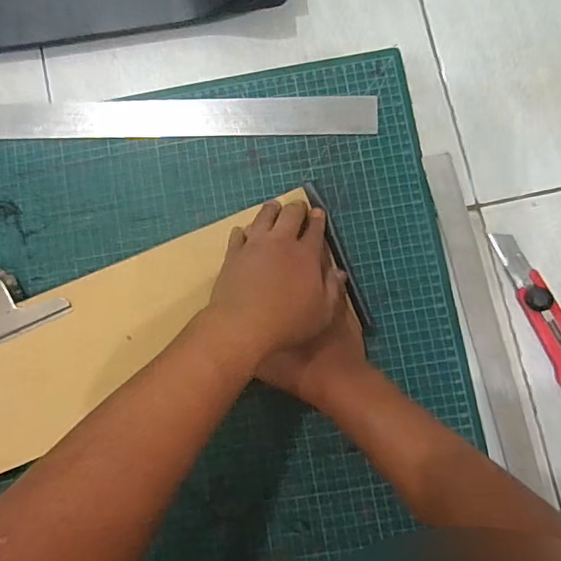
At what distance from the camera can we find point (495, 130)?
475mm

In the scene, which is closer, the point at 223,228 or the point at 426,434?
the point at 426,434

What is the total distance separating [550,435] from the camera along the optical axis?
1.561 feet

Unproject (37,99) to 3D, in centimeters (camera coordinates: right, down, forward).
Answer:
(-26.1, -19.4, 46.5)

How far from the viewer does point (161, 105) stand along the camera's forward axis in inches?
18.38

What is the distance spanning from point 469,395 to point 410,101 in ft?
0.939

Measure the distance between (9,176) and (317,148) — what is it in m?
0.323

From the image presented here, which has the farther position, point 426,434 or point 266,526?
point 266,526

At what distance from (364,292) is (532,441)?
0.199 metres

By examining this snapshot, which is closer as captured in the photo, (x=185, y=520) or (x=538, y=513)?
(x=538, y=513)

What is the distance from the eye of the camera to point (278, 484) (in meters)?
0.464

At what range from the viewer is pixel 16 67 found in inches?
18.35

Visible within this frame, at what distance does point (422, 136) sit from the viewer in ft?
1.562

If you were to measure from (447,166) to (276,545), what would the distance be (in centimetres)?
39.2

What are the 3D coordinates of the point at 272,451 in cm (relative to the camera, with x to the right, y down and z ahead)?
(-1.0, 15.9, 46.4)

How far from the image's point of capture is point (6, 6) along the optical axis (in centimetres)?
45.2

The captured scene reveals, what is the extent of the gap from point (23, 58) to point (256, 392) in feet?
1.408

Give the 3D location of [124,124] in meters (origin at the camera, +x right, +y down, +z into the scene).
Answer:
(-0.162, -0.162, 0.465)

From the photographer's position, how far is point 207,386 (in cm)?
28.3

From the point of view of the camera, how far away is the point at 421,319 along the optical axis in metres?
0.469

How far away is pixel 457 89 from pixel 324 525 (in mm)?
436
